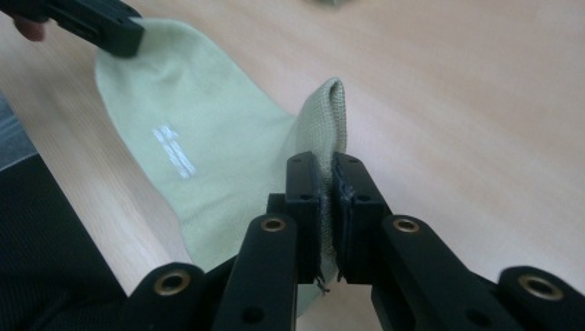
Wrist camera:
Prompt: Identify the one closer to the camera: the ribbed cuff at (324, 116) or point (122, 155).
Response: The nearer one is the ribbed cuff at (324, 116).

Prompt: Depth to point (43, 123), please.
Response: About 23.1 cm.

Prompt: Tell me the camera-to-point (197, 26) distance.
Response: Point (197, 26) sits about 27.4 cm away.

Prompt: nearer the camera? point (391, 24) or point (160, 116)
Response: Point (160, 116), it seems.

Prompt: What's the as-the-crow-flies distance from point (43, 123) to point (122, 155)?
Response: I get 7.9 cm.

